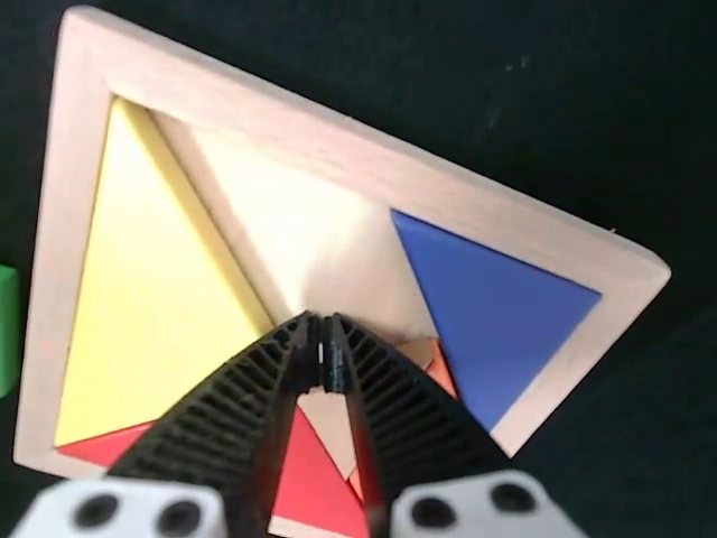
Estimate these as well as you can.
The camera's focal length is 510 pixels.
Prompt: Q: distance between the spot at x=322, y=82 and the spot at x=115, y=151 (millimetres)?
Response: Around 42 mm, point to point.

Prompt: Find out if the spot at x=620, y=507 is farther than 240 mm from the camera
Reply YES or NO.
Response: NO

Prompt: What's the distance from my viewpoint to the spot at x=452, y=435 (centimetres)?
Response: Depth: 8.9 cm.

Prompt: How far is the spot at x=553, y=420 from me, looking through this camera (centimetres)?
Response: Maybe 14.2 cm.

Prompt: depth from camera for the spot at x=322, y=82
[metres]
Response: About 0.097 m from the camera.

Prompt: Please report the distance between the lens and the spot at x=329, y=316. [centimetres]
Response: The spot at x=329, y=316 sits about 12.2 cm away.

